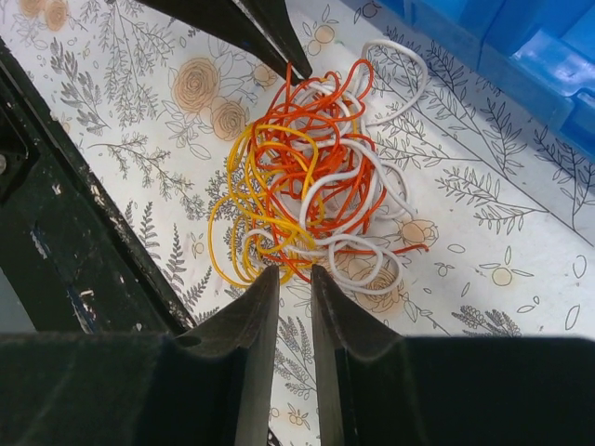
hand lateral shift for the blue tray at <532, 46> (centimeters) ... 8.7 to the right
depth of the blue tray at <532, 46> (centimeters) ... 13.3
